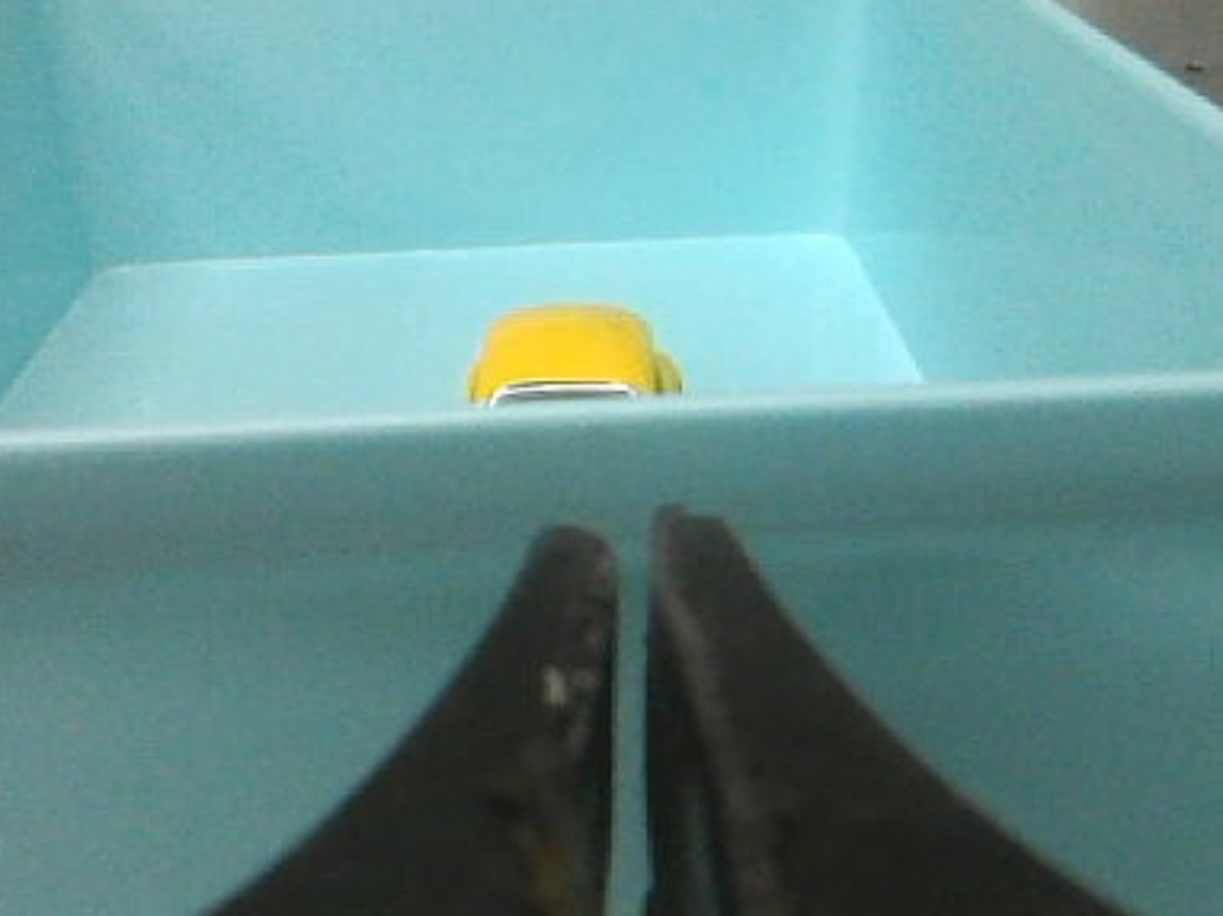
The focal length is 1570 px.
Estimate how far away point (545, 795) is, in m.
0.075
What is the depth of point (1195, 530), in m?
0.150
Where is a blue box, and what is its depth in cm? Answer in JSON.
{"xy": [62, 504], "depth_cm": 14.1}
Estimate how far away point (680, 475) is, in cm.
14.3
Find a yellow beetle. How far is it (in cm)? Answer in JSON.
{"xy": [545, 350], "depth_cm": 30.5}
